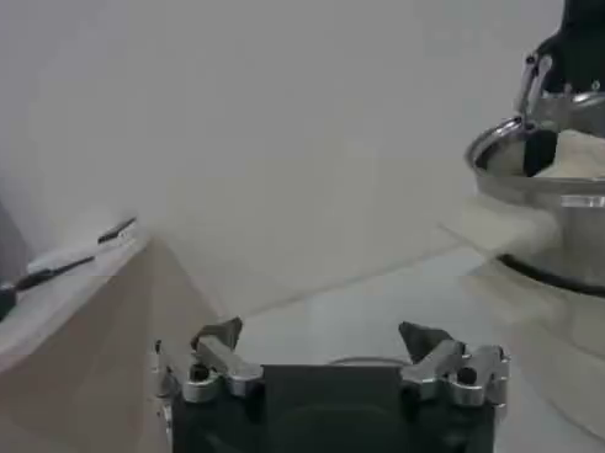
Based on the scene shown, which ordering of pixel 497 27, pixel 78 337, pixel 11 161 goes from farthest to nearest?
pixel 78 337
pixel 11 161
pixel 497 27

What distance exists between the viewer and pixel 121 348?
0.73m

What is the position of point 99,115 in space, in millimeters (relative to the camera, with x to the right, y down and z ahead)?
(-311, -170, 623)

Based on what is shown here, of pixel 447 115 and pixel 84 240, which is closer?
pixel 447 115

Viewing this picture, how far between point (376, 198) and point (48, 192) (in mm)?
527

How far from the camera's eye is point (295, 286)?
0.69 metres

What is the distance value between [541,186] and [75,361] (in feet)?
2.60

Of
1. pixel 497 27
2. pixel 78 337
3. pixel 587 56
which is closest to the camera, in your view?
pixel 587 56

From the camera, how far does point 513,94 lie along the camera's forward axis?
0.59 metres

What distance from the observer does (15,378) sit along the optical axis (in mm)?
745

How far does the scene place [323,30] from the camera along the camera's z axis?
0.58 metres

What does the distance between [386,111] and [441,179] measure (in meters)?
0.14

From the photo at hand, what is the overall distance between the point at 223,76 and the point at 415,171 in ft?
1.06

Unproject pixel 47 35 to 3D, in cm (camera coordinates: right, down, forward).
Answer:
(-37.2, -28.0, 59.6)

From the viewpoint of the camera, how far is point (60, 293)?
477mm

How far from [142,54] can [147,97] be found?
0.06 metres

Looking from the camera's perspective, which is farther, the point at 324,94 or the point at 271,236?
the point at 271,236

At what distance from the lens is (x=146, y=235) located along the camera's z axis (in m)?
0.65

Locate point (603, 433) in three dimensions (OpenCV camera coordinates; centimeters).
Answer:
(21.7, 15.0, 28.8)

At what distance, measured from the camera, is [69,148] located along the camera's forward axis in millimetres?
637

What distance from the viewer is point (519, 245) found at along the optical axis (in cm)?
24.4

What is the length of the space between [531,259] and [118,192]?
0.59m
